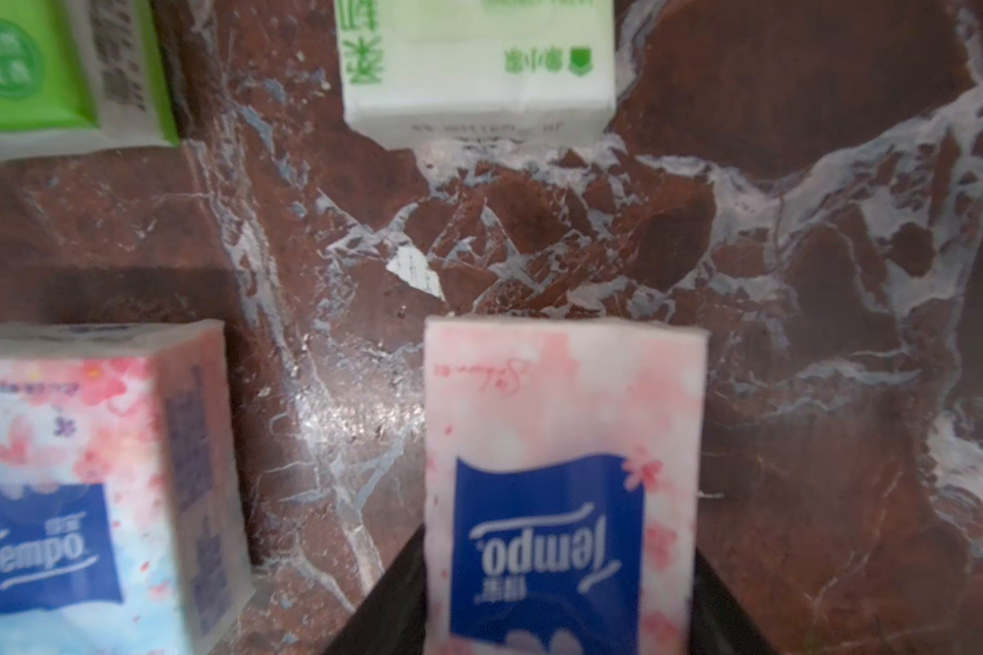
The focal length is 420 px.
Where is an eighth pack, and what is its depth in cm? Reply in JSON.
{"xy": [564, 399], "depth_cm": 6.7}
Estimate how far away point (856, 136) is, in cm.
11.2
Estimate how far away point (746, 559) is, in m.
0.132
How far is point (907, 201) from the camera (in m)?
0.115
